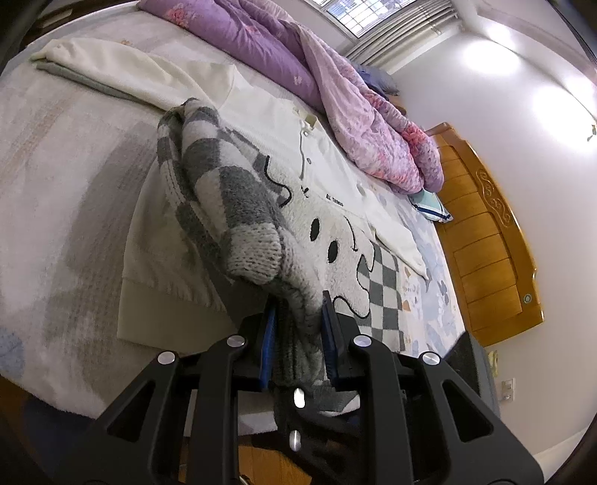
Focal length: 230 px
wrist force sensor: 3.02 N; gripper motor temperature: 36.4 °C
Input: please estimate depth for the surface at (316, 238)
(Unit: cm)
Output: From where the picture was taken, the surface at (316, 238) is about 34.1 centimeters away.
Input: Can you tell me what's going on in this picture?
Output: A black robotic gripper is holding a grey and white checkered knit garment above a bed where other clothes and a purple and pink quilt are lying.
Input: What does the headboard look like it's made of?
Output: Wood, by the look of it
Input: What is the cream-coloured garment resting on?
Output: The cream-coloured garment is lying on the bed.
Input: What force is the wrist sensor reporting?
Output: The wrist sensor is reporting a force of 3.02 N.
Input: If I'm looking through this camera, how far away is the point near (283, 126)? (Unit: cm)
Output: The estimated depth of the point near (283, 126) from the camera is 50.5 centimeters.
